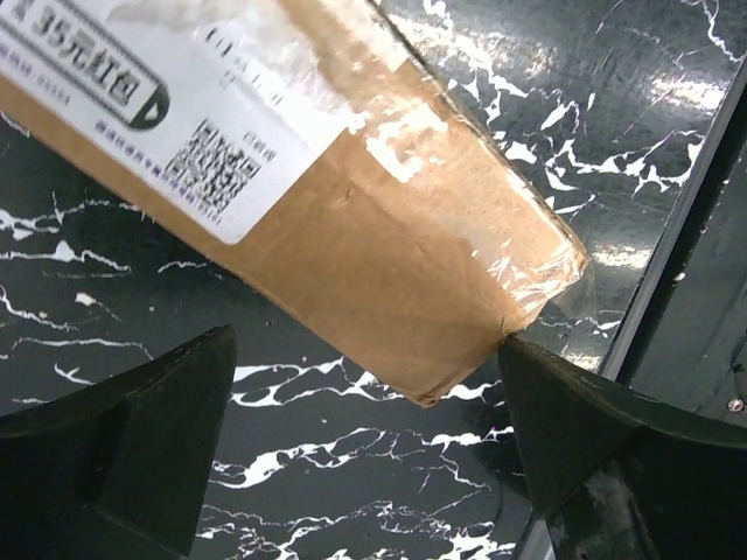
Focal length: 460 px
How far is the white shipping label laterally from where the fingertips are?
Answer:
Left by 4.0 cm.
